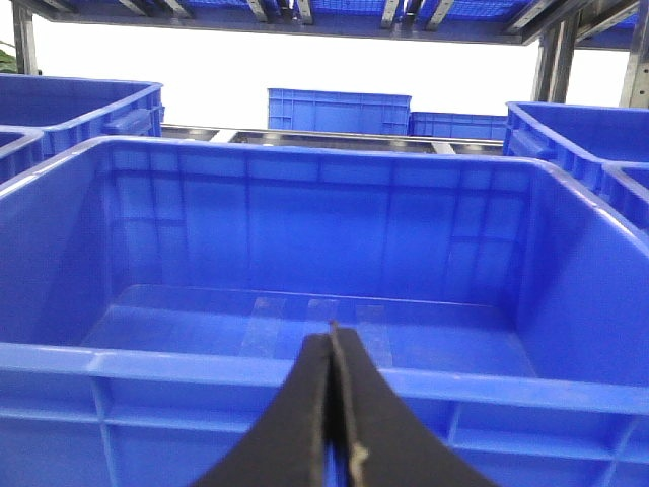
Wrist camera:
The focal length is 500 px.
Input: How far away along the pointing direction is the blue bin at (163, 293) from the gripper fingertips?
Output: 0.365 meters
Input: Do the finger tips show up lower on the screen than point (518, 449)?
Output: no
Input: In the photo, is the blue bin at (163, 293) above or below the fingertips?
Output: above
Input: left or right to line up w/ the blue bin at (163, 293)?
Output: left
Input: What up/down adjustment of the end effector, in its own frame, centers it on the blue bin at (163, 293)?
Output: down: 0.171 meters
